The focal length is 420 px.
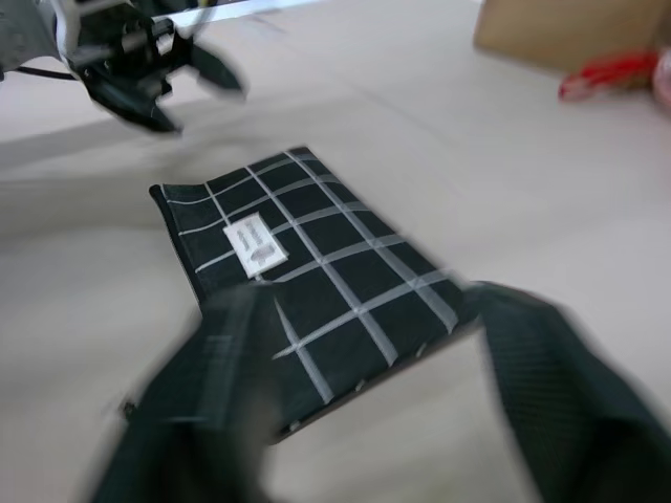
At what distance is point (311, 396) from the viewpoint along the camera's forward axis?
17.7cm

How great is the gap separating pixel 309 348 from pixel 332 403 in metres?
0.027

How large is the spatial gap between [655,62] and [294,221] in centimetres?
37.8

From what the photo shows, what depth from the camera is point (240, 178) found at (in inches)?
11.88

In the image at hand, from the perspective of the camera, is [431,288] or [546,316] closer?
[546,316]

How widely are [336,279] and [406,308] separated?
0.041 meters

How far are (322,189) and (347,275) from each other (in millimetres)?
84

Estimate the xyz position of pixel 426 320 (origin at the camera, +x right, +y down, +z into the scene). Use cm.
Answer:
(4.6, 3.4, 19.9)

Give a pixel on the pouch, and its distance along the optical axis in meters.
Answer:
(316,272), 0.227 meters

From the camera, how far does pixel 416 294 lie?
0.211 m

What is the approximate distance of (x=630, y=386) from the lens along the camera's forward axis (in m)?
0.065

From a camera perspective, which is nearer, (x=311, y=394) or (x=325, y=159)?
(x=311, y=394)

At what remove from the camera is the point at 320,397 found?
0.176 meters

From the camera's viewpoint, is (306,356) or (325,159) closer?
(306,356)

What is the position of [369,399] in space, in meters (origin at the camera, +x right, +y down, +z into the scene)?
(0.018, 0.069, 0.189)

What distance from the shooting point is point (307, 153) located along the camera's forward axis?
327mm

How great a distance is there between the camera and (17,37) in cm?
28.0

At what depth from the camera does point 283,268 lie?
231 mm
